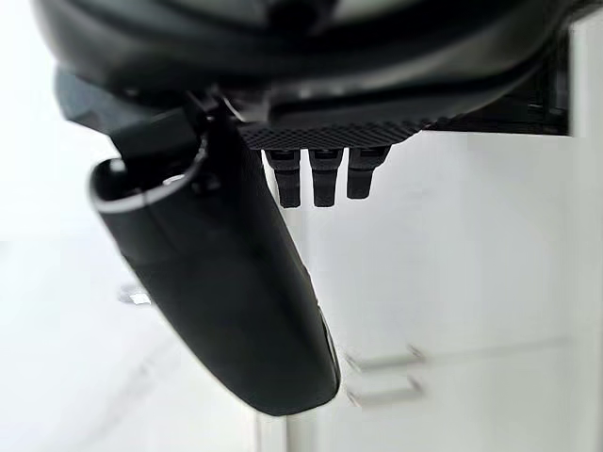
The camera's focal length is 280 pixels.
Input: Would you say the surface at (366, 231) lies more than 0.64 metres from where the camera is? (yes/no)
Output: no
Input: Which is farther from the spot the photo was taken from, the surface at (288, 78) or the surface at (306, 274)?
Output: surface at (306, 274)
Input: How far from the surface at (301, 376) is the surface at (301, 341)? Answer in m. Roughly is fine. Number only.
Output: 0.01
Input: distance from the surface at (306, 274) to the surface at (134, 30)? Answer in m. Roughly is fine. Number only.
Output: 0.06
Input: How far away from the viewer does the surface at (134, 30) sit? Answer in m. Roughly is fine. Number only.
Output: 0.04
Input: Let me know the depth of the surface at (301, 376). Answer in m. Roughly is fine. Number only.
Output: 0.07
